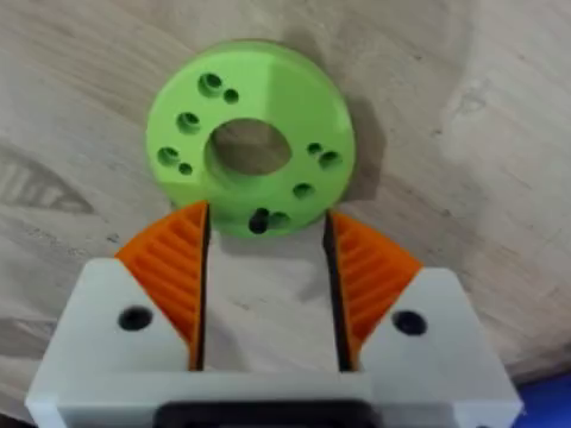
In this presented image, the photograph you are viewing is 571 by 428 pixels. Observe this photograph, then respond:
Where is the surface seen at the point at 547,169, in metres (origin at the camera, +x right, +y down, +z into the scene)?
(0.117, -0.020, 0.201)

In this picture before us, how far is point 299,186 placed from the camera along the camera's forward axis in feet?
0.678

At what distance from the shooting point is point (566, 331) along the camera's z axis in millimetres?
259

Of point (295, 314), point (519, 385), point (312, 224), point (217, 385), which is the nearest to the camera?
point (217, 385)

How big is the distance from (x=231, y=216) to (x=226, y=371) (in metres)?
0.143

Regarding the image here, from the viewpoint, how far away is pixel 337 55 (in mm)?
176

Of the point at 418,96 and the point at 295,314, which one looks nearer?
the point at 418,96

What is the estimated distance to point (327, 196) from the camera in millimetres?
203

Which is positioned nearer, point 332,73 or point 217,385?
point 217,385

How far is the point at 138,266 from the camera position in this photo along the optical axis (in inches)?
5.44

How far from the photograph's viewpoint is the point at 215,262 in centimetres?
24.3

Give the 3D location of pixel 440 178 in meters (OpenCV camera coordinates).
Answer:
(0.072, -0.016, 0.206)

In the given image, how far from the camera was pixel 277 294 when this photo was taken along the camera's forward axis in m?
0.254

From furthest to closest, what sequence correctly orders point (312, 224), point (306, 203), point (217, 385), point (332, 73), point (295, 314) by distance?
point (295, 314), point (312, 224), point (306, 203), point (332, 73), point (217, 385)

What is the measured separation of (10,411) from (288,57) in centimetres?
36.5

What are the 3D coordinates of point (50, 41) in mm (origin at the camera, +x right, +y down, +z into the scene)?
(-98, -73, 176)

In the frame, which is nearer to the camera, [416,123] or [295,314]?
[416,123]

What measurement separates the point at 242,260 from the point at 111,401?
14.9 cm

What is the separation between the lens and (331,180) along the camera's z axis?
200 millimetres

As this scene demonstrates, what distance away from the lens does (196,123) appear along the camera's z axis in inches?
7.64

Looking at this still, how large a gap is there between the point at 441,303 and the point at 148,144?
5.44 inches

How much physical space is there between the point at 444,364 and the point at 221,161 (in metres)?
0.131
